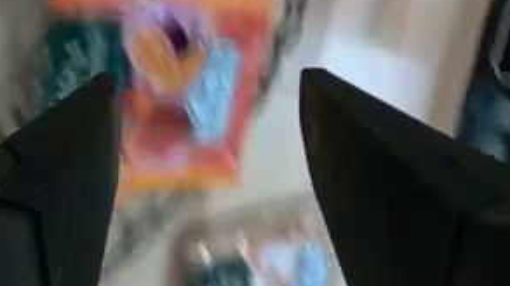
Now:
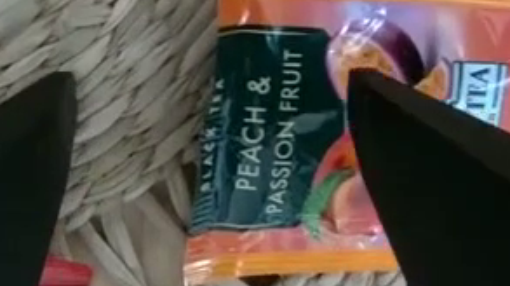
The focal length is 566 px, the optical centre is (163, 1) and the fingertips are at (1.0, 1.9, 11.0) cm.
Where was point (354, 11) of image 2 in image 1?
[143, 5]
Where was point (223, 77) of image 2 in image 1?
[53, 44]
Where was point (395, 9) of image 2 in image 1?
[171, 4]
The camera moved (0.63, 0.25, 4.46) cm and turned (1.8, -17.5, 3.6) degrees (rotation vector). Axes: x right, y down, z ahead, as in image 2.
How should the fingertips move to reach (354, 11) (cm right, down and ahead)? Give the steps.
Match in image 1: (143, 5)
Lens distortion: small
With the camera's turn undone = (143, 5) rotated by (-1.8, 17.5, -3.6) degrees = (321, 19)
Disparity in x = 321 − 354 = -33 px
Pixels from centre = 321 − 163 = 158 px
Depth = (focal length × move right − pixels from centre × move ahead) ÷ disparity = (566 × 0.63 − 158 × 4.46) ÷ (-33) = (356.58 − 704.68) ÷ (-33) = -348.1 ÷ (-33) = 10.5 cm
Right of the camera = (x − centre x) × depth ÷ focal length = (354 − 163) × 10.5 ÷ 566 = 3.5 cm
Down from the camera = (y − centre y) × depth ÷ focal length = (11 − 1) × 10.5 ÷ 566 = 0.2 cm
Offset = (right, down, depth) − fingertips = (3.5, 0.2, 10.5) − (1.0, 1.9, 11.0) = (2.5, -1.7, -0.5) cm
If I closed now, would that point be between the fingertips? maybe
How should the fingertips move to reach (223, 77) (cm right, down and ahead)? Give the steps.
Match in image 1: (53, 44)
Lens distortion: small, but the shift is too small to rely on once the turn is undone
Estimated depth ≈ 10.7 cm
Right of the camera = (x − centre x) × depth ÷ focal length = (223 − 163) × 10.7 ÷ 566 = 1.1 cm
Down from the camera = (y − centre y) × depth ÷ focal length = (77 − 1) × 10.7 ÷ 566 = 1.4 cm
Offset = (right, down, depth) − fingertips = (1.1, 1.4, 10.7) − (1.0, 1.9, 11.0) = (0.1, -0.5, -0.3) cm
If I closed now, would that point be between the fingertips? yes
